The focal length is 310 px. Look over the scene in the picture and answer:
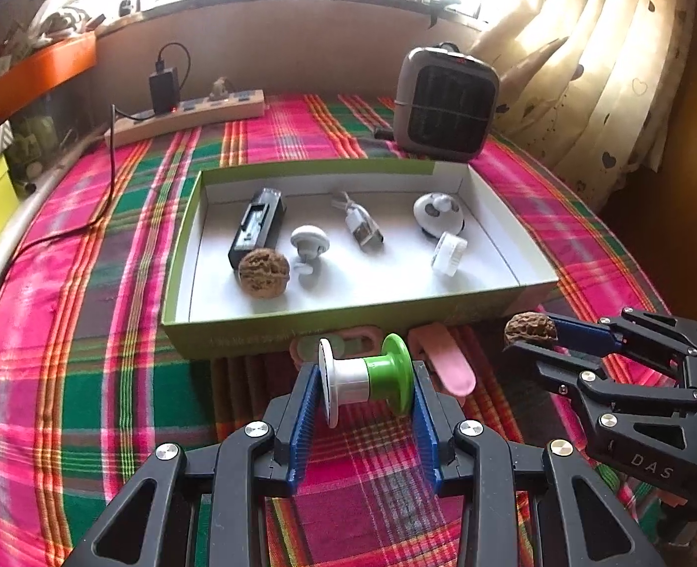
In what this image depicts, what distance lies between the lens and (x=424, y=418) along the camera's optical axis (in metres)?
0.083

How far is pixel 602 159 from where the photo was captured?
1.972ft

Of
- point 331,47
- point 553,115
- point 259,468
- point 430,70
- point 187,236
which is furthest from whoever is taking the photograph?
point 553,115

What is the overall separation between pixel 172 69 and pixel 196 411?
17.54 inches

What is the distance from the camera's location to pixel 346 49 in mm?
459

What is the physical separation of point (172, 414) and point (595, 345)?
0.235 meters

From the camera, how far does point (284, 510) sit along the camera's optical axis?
0.360ft

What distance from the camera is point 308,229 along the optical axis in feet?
0.625

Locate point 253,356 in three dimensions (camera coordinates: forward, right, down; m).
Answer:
(0.159, -0.052, 0.040)

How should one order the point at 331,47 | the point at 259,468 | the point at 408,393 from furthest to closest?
the point at 331,47, the point at 408,393, the point at 259,468

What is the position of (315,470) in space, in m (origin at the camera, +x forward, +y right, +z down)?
(0.125, -0.016, 0.087)

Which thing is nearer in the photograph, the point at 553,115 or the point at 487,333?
the point at 487,333

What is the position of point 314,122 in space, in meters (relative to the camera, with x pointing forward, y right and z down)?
(0.381, -0.049, -0.222)

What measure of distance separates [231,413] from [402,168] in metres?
0.229

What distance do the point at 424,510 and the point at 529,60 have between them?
0.684m

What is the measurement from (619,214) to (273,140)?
1034mm

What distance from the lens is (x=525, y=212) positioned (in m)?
0.294

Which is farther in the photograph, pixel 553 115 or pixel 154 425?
pixel 553 115

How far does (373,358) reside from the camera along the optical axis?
0.358 feet

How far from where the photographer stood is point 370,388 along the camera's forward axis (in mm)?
102

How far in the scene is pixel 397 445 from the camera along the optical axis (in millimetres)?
136

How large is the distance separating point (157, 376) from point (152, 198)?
18.6 centimetres

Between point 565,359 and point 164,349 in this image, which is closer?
point 565,359
